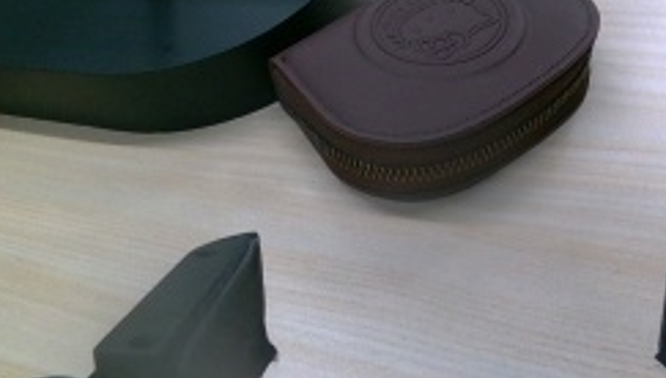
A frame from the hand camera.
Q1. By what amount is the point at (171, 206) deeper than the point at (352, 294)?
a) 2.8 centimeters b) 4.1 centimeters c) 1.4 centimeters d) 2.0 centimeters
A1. b) 4.1 centimeters

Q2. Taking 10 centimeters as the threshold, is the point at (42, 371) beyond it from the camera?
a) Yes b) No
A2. a) Yes

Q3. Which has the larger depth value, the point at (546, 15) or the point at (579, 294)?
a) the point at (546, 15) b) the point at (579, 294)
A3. a) the point at (546, 15)

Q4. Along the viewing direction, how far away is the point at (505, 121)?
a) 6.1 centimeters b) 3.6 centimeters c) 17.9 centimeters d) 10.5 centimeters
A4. c) 17.9 centimeters

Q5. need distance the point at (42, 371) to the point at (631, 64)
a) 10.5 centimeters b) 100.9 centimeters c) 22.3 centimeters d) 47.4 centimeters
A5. c) 22.3 centimeters

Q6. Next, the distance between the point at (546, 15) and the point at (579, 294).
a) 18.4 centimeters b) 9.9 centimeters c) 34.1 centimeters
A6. b) 9.9 centimeters

